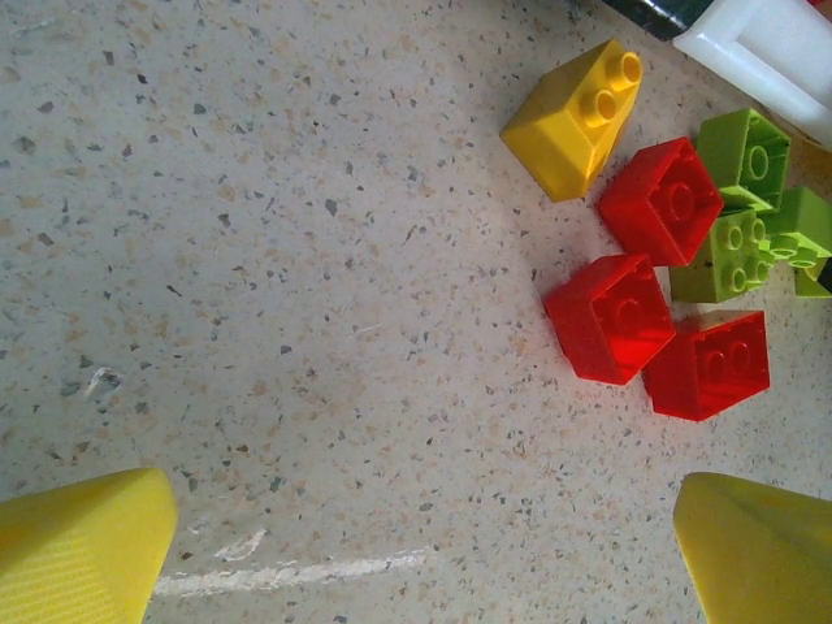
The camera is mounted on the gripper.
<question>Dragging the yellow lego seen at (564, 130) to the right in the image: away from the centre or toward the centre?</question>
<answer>away from the centre</answer>
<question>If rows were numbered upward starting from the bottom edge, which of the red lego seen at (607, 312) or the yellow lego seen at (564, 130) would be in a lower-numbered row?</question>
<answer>the red lego</answer>
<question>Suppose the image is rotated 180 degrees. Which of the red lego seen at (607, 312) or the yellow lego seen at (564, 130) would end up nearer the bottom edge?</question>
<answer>the yellow lego</answer>
